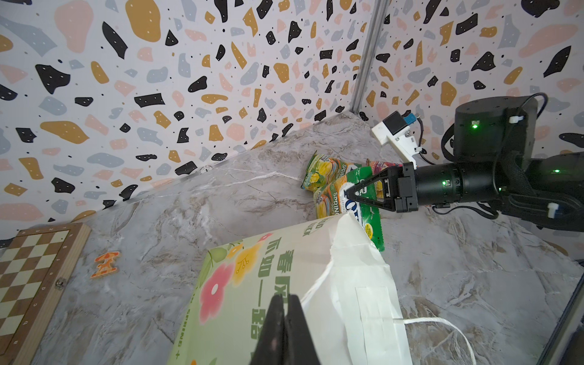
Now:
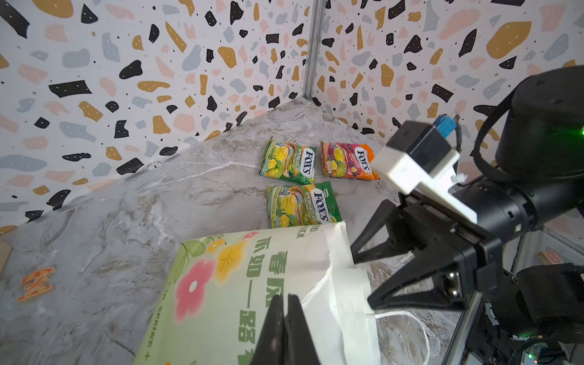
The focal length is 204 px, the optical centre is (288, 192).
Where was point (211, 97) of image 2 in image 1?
[262, 109]
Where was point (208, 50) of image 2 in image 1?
[265, 66]
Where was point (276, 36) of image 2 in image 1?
[330, 52]
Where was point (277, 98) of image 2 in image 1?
[324, 111]
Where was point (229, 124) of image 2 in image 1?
[275, 135]
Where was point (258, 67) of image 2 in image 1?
[309, 82]
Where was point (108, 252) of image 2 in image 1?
[161, 245]
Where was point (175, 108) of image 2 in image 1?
[230, 118]
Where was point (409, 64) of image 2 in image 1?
[476, 82]
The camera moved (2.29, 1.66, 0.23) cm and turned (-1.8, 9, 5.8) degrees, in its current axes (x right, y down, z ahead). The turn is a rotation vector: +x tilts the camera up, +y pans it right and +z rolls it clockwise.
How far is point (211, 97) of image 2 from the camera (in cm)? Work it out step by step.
Same point in image 1: (262, 109)
Lens distortion: small
With the camera's turn undone = (262, 109) rotated by (1.8, -9, -5.8) degrees = (219, 103)
Shift in x = 219 - 211 = 8 px, too small to triangulate
Depth by eye ≈ 58.8 cm
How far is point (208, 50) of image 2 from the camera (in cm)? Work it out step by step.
Same point in image 1: (265, 66)
Lens distortion: small, but non-square pixels can throw off triangulation
Depth by eye ≈ 51.4 cm
